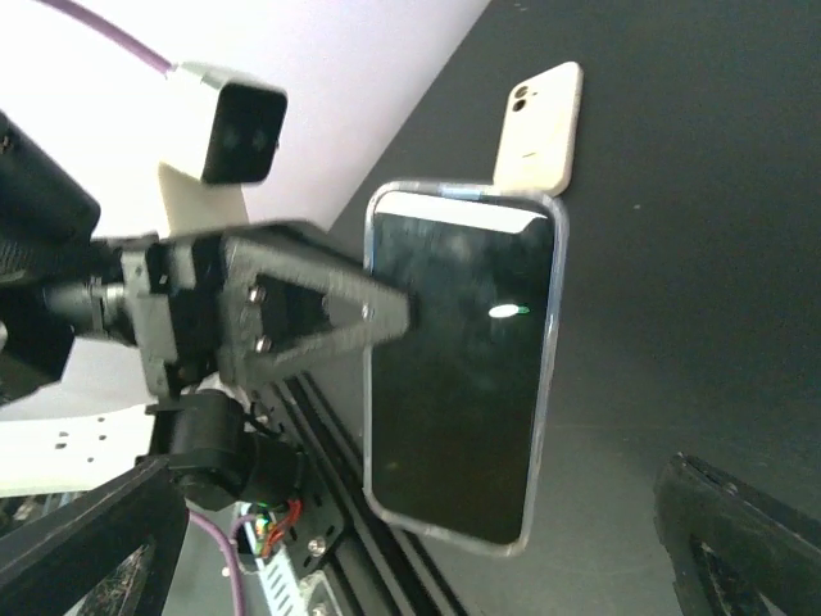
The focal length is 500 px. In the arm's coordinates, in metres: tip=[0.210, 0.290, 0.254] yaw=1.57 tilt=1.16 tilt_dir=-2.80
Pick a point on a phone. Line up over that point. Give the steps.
Phone: at (457, 388)
Going straight down, the gripper lands at: (718, 583)
Offset right in the image ≈ -0.039 m
Offset up in the image ≈ 0.058 m
Image right, in the arm's axes = (cos(yaw), sin(yaw)) = (cos(1.57), sin(1.57)) = (0.001, 1.000)
Image up, in the arm's axes = (-sin(yaw), cos(yaw)) = (-1.000, 0.001)
Move = offset right × image right + offset up × image up = -0.039 × (0.001, 1.000) + 0.058 × (-1.000, 0.001) = (-0.058, -0.039) m
Target = tip + move = (0.210, 0.290) + (-0.058, -0.039) = (0.152, 0.251) m
Distance to move = √((-0.058)² + (-0.039)²) = 0.070 m
Lined up before the move (within 0.02 m)? 0.070 ≥ 0.02, so no
